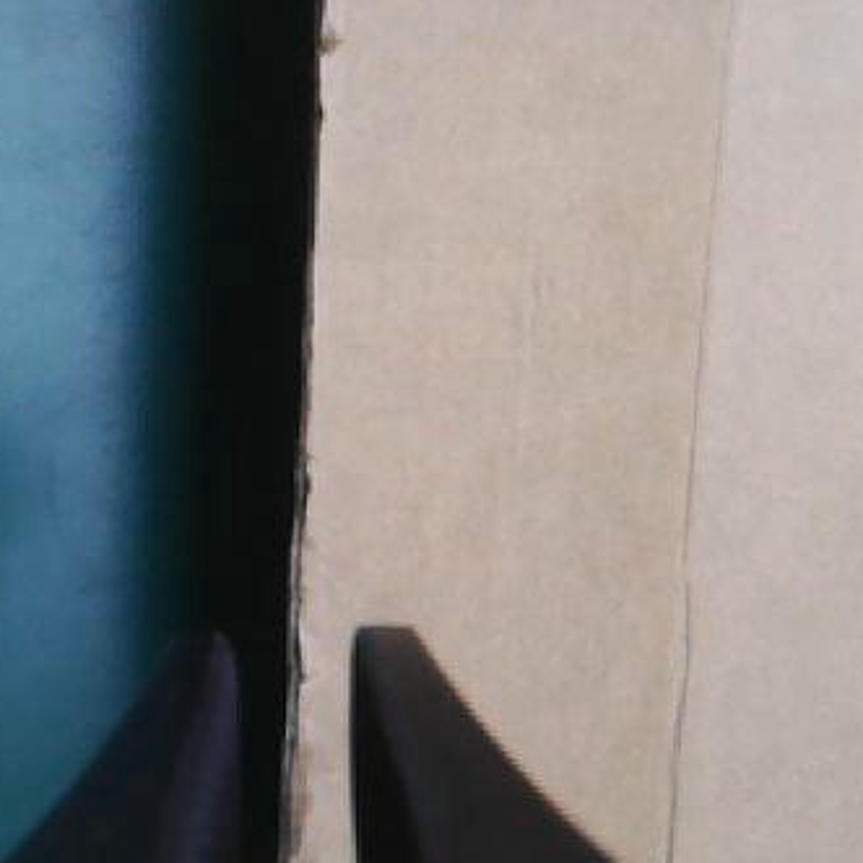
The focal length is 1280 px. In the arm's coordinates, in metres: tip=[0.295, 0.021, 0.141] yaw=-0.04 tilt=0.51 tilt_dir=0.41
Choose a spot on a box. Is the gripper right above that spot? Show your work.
Box: pixel (554, 349)
Where the gripper would land: (54, 542)
Error right in the picture ≈ 0.084 m
Error up in the picture ≈ 0.023 m
Picture right, in the arm's axes = (cos(yaw), sin(yaw)) = (cos(-0.04), sin(-0.04)) = (0.999, -0.040)
Picture up, in the arm's axes = (-sin(yaw), cos(yaw)) = (0.040, 0.999)
Move = error right * picture right + error up * picture up = 0.084 * (0.999, -0.040) + 0.023 * (0.040, 0.999) = (0.085, 0.020) m
New position = tip + move = (0.295, 0.021) + (0.085, 0.020) = (0.380, 0.041) m
Length of the move = sqrt(0.085^2 + 0.020^2) = 0.087 m
Lined up (within 0.02 m)? 0.087 >= 0.02, so no
